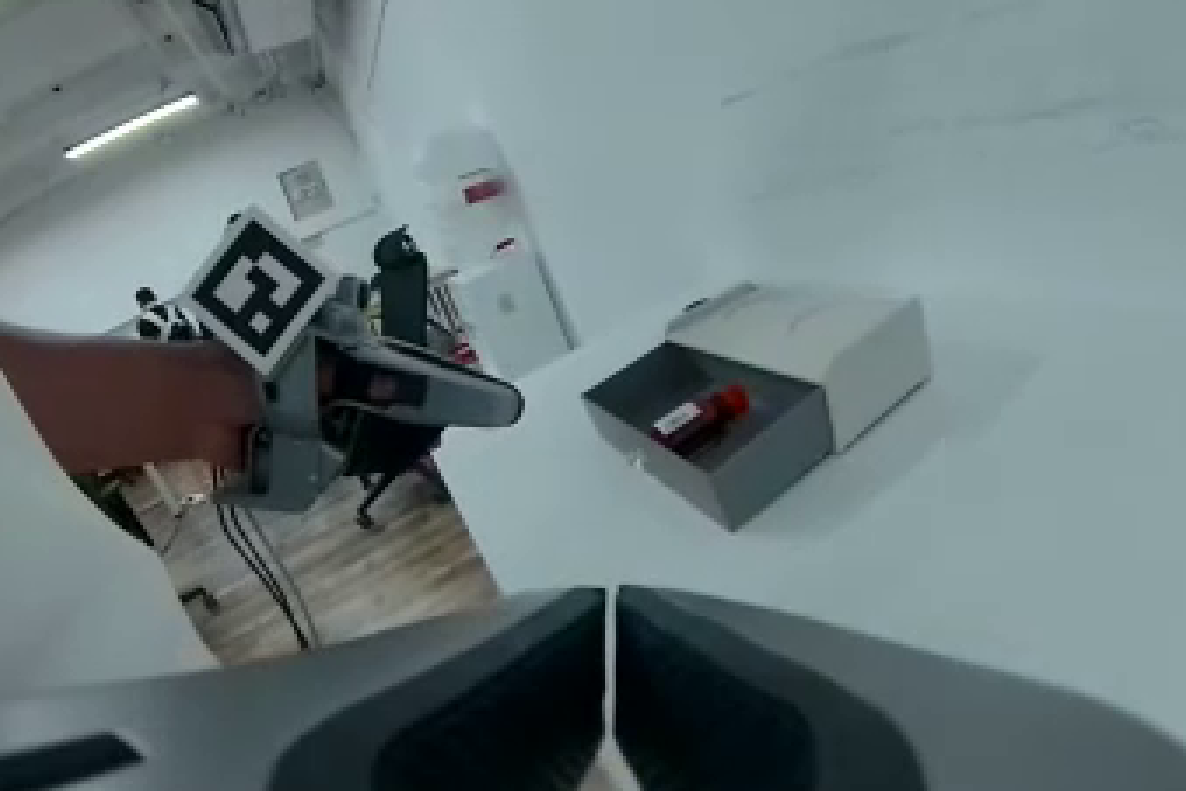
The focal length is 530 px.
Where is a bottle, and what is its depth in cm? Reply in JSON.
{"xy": [704, 414], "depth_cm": 43.5}
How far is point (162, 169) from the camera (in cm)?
340.9
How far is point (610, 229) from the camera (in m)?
1.186
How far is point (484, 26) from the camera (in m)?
1.255
